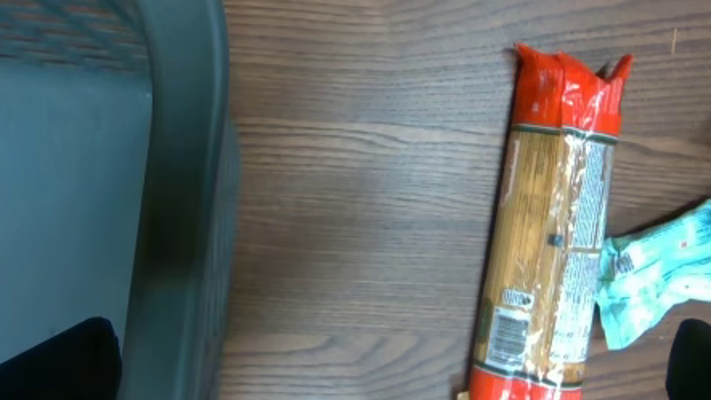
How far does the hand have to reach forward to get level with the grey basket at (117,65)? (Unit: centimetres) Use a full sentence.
The forward offset of the grey basket at (117,65) from the gripper's fingertips along the tool axis is 26.3 centimetres.
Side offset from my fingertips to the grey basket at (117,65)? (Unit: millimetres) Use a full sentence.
The arm's lateral step to align the jaws with the grey basket at (117,65) is 176 millimetres left.
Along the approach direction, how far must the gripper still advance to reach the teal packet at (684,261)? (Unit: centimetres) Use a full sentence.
Along the gripper's pointing direction, the teal packet at (684,261) lies ahead of the fingertips by 24.6 centimetres.
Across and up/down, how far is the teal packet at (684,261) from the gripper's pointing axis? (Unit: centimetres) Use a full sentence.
In the gripper's own frame, pointing the fingers straight at the teal packet at (684,261) calls for a shift of 22.4 centimetres right and 16.4 centimetres down.
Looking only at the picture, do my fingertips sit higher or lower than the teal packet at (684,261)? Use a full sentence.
In the picture, the fingertips appear lower than the teal packet at (684,261).
